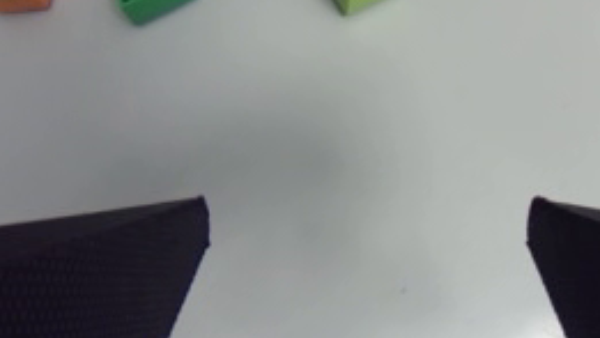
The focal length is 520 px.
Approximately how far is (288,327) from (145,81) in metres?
0.114

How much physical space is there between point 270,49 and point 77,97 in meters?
0.088

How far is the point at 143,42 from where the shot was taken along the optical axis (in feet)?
0.703

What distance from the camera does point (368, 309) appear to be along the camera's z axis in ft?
0.636

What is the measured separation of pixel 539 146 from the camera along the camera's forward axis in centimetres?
19.9

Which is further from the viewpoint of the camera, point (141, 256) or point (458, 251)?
point (458, 251)

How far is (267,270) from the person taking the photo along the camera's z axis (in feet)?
0.649

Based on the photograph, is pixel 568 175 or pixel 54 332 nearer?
pixel 54 332

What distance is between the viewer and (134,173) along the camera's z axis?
20.6cm

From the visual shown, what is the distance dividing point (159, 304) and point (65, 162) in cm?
14.2

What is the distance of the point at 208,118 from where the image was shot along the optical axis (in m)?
0.208

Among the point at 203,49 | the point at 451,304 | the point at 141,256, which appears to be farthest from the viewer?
the point at 203,49

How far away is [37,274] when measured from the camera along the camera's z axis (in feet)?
0.187

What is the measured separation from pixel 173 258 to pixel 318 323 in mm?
111

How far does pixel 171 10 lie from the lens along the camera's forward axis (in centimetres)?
21.5

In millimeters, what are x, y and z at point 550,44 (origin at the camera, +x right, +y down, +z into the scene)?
(109, -52, 205)

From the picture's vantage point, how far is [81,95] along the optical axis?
0.696ft

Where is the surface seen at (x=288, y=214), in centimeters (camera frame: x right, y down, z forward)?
(-0.5, 1.8, 20.1)

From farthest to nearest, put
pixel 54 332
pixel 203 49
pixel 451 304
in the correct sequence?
pixel 203 49, pixel 451 304, pixel 54 332

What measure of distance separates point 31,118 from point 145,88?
0.058 m

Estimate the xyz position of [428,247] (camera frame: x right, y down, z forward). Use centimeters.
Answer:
(4.8, 3.1, 19.6)

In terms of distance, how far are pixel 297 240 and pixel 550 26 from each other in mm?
143
